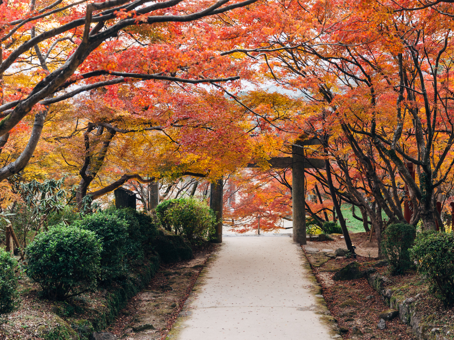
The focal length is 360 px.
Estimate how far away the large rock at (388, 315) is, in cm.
523.4
